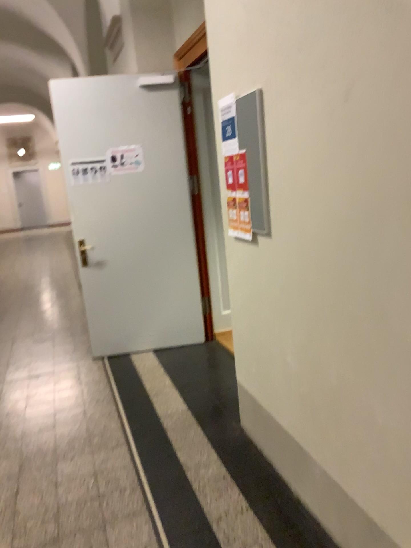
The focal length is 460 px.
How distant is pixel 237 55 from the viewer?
2.06 m

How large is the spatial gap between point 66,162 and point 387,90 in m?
3.06

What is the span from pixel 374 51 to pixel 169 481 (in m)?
2.06

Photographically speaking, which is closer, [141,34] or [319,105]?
[319,105]

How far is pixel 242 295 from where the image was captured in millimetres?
2527

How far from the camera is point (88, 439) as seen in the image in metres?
2.74

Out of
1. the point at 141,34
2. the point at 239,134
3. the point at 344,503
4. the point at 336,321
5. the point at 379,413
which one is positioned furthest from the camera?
the point at 141,34

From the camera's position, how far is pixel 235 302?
8.65 feet

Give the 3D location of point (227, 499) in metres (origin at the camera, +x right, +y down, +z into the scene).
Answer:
(0.10, 1.07, 2.13)

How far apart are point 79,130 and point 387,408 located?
3.20 m

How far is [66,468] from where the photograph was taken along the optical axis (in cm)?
248

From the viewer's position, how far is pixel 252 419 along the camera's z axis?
8.32ft

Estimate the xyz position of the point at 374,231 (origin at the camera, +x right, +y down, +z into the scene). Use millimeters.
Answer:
(500, -108, 1349)

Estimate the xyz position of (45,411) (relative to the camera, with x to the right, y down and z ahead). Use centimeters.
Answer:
(-109, 98, 313)

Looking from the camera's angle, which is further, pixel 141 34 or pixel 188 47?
pixel 141 34

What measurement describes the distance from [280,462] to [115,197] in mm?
2504

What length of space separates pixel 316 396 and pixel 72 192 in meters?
2.78

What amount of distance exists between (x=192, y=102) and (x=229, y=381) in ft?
7.57

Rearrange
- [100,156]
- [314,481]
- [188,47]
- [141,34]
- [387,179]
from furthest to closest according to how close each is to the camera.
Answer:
[141,34], [100,156], [188,47], [314,481], [387,179]

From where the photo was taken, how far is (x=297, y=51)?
1598 mm

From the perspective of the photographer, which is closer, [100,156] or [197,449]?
[197,449]

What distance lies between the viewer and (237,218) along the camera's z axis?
2.37m

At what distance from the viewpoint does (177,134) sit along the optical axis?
383cm
